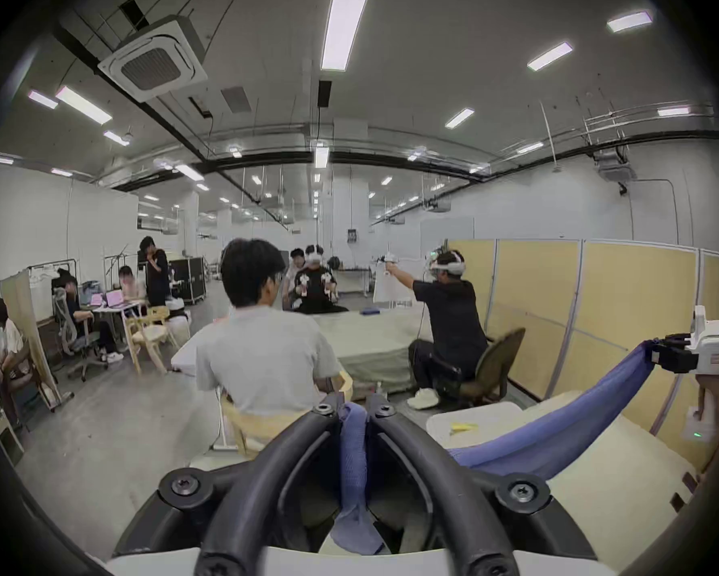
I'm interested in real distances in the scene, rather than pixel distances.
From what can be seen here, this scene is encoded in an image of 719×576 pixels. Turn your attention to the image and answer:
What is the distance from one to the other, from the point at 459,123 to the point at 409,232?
13.154ft

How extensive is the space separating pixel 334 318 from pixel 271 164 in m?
4.75

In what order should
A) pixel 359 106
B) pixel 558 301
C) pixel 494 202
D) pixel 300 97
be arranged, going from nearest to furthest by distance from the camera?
pixel 558 301
pixel 300 97
pixel 359 106
pixel 494 202

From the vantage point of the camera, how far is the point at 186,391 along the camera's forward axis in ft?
5.37

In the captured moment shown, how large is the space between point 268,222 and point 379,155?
4.14m

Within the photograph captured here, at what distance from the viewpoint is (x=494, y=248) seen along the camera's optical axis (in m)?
2.11

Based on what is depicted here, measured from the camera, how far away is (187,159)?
4450 mm

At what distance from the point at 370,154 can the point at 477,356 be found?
5.56 m

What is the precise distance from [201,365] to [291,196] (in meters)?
7.29

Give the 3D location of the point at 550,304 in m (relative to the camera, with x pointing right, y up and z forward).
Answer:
(1.538, -0.120, 1.426)

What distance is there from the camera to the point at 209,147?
4689mm

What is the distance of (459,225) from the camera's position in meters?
3.15

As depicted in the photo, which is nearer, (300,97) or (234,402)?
(234,402)

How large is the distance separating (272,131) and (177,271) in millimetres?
4306

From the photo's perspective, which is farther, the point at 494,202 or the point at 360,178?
the point at 494,202

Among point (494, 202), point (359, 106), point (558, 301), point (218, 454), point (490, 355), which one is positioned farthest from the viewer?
point (494, 202)

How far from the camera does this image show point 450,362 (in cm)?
129.4

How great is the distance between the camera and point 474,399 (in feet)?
4.06

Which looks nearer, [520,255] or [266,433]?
[266,433]

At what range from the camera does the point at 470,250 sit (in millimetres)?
2488

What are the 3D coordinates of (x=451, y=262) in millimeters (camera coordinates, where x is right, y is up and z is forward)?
(639, 181, 1516)

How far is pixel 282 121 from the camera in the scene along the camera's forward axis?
5.18 m

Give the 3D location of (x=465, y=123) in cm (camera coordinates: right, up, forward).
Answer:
(315.9, 492.7, 524.4)
